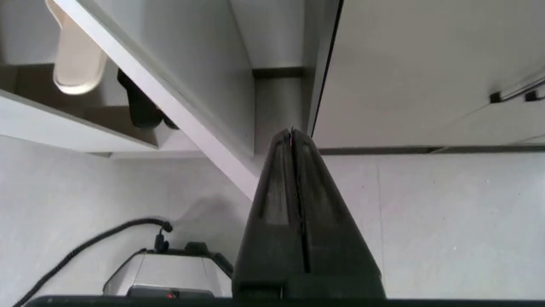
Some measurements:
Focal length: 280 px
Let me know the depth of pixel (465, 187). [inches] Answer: ~40.5in
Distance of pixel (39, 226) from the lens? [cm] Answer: ~115.9cm
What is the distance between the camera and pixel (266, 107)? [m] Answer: ~1.141m
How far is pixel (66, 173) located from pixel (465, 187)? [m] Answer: ~1.664m
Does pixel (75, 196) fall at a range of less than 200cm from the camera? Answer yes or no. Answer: yes
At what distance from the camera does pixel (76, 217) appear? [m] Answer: ~1.151m
